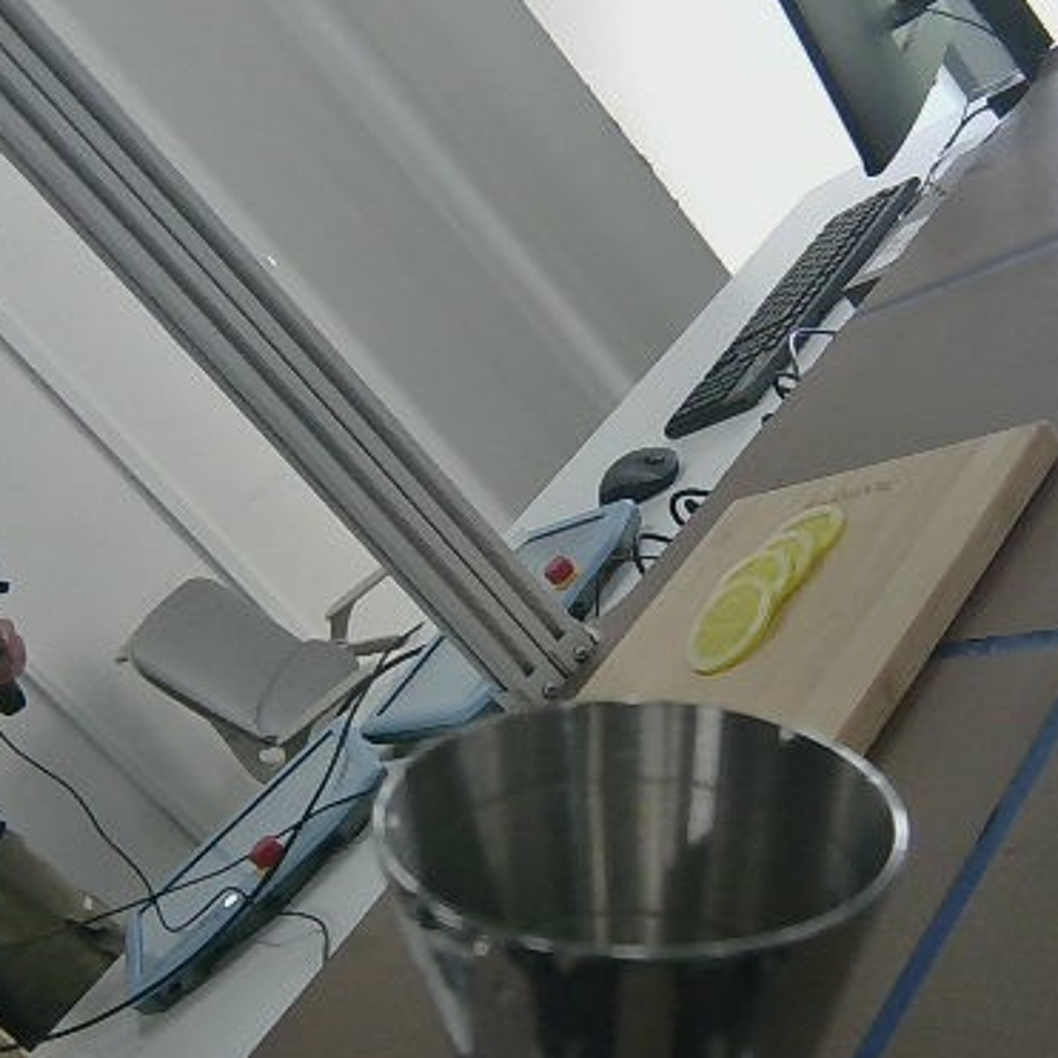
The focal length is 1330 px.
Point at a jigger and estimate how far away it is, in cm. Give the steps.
Location: (640, 1033)
Edges: (420, 968), (845, 968)
Span in the image = 845 - 420 = 425 px
Physical span: about 4.7 cm
Distance = focal length * physical span / span in the image = 1330 * 4.7 / 425 = 14.7 cm
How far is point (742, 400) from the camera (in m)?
1.39
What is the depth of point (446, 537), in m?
0.79
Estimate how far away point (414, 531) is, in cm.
78.2
